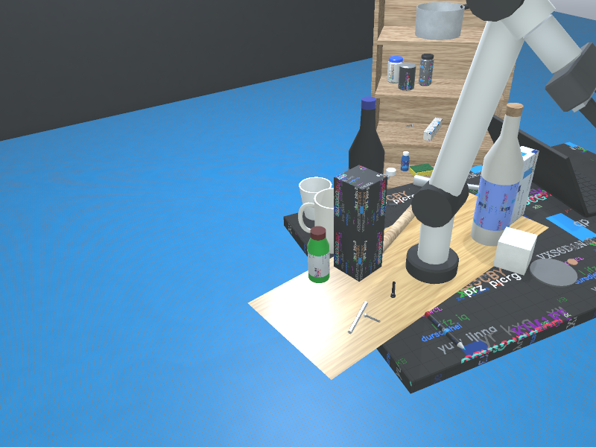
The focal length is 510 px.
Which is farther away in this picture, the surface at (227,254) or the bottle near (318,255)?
surface at (227,254)
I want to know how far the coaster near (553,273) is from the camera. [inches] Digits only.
40.0
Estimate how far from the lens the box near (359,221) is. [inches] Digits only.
37.2
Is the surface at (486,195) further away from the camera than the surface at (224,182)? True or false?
False
